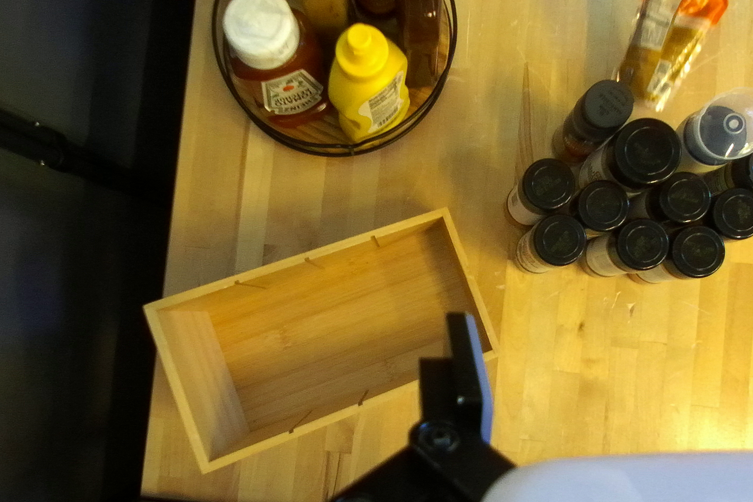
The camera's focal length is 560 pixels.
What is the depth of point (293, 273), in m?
0.535
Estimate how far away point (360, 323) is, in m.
0.571
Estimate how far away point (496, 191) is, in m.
0.580
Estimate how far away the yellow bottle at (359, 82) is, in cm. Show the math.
Physical size ~ 6.6 cm
Edges: (328, 84), (404, 80)
Size in the image = sqrt((404 - 328)**2 + (84 - 80)**2) = 76 px
Depth = focal length * physical size / size in the image = 560 * 6.6 / 76 = 48.6 cm
